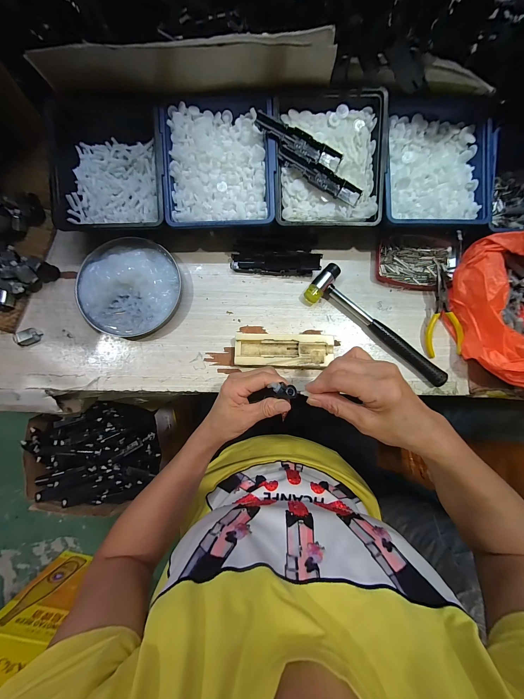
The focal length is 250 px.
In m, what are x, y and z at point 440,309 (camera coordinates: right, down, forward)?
(0.257, -0.058, 0.363)

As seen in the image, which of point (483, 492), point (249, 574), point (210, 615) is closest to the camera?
point (210, 615)

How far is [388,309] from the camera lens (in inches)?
14.91

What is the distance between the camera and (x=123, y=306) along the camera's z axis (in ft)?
1.211

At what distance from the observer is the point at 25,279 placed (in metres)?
0.345

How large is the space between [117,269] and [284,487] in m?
0.362

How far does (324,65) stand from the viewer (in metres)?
0.304

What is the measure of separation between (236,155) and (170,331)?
10.06 inches

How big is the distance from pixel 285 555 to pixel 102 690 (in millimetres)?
134

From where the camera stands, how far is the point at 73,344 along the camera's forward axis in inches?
14.29

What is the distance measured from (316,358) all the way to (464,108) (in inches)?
15.42

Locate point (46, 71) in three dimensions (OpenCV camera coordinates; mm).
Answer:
(-256, -330, 298)

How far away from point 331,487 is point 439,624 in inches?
6.18

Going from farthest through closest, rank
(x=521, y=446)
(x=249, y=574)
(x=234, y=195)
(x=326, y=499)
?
(x=521, y=446) → (x=234, y=195) → (x=326, y=499) → (x=249, y=574)

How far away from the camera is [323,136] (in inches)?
12.88

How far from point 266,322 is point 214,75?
0.333m

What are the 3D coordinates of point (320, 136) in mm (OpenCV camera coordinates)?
(76, -276, 327)

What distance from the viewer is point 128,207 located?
14.32 inches

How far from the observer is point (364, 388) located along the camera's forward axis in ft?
0.665

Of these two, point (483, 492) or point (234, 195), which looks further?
point (234, 195)

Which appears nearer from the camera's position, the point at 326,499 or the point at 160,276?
the point at 326,499

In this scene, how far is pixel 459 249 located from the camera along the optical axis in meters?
0.378

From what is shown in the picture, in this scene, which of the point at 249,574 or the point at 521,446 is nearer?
the point at 249,574
